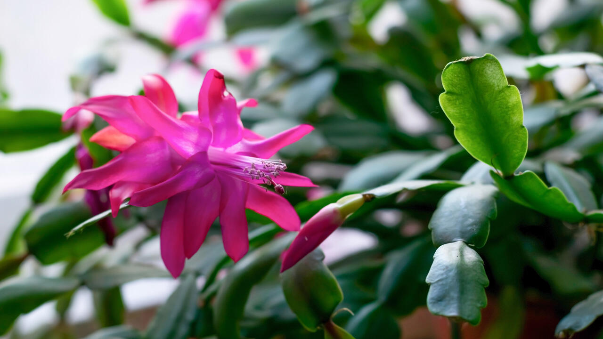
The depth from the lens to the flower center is 0.198 m.
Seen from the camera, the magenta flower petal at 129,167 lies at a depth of 0.190 m.
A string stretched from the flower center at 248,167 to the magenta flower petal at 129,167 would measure 0.035 m.
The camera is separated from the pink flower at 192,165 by 0.192 m.
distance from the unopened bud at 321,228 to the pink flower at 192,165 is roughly 0.042 m
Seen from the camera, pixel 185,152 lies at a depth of 0.193 m.
